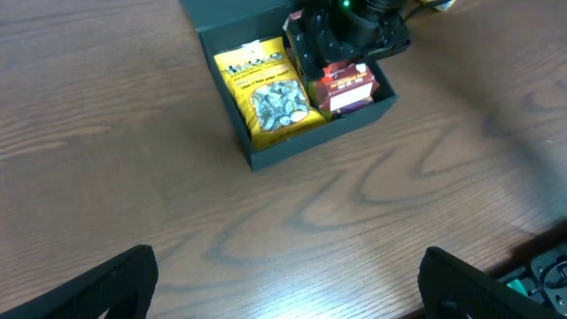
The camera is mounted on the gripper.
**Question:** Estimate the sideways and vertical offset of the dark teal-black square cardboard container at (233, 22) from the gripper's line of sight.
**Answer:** 2.7 inches left; 2.7 inches up.

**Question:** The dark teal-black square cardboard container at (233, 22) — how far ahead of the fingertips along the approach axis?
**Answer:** 13.7 inches.

